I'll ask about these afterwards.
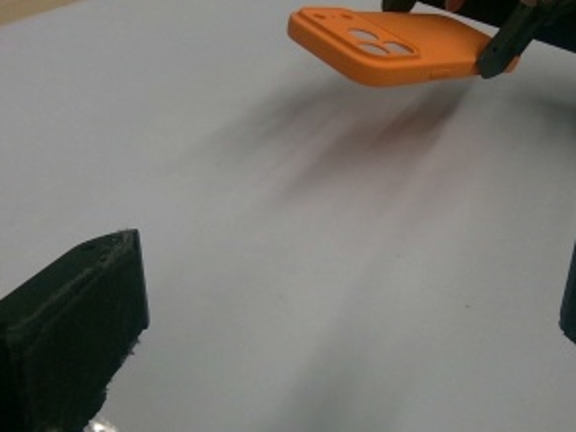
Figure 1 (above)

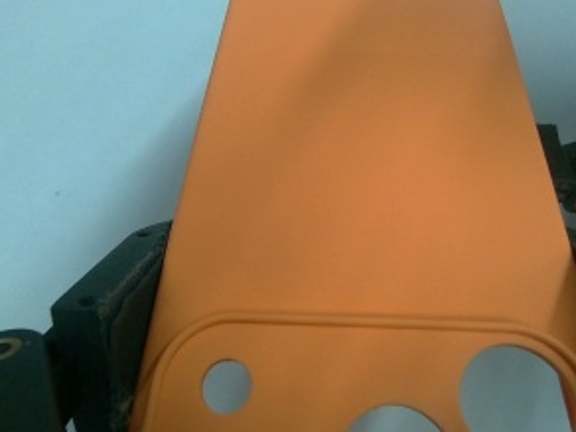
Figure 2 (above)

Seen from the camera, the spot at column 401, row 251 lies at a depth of 7.9 centimetres.
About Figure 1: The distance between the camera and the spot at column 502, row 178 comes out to 30.0 centimetres.
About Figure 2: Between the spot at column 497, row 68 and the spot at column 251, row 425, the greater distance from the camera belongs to the spot at column 497, row 68.
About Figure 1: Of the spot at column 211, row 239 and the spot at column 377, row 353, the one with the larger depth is the spot at column 211, row 239.
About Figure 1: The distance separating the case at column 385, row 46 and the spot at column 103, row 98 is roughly 20.5 centimetres.
